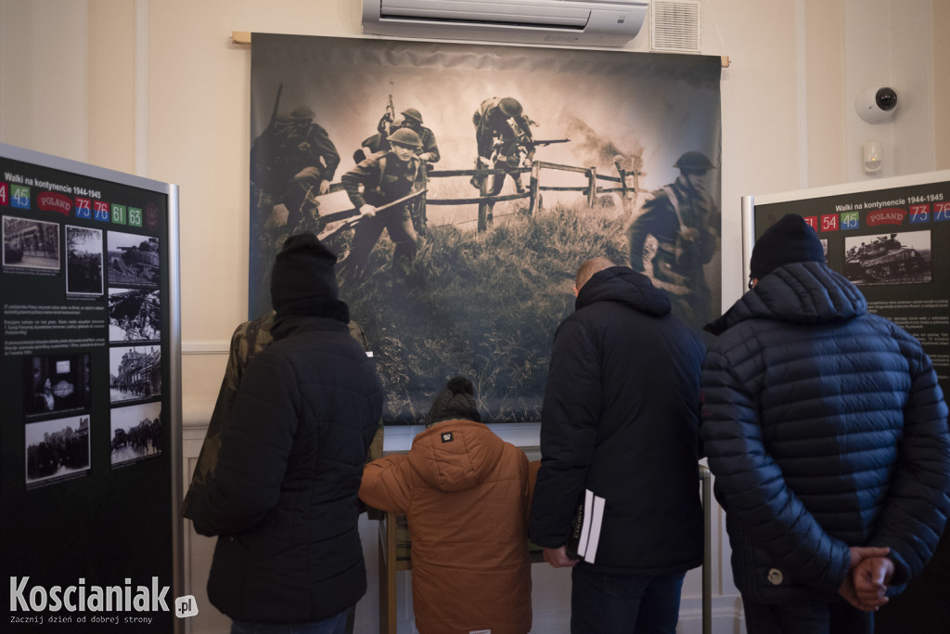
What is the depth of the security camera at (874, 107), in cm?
302.3
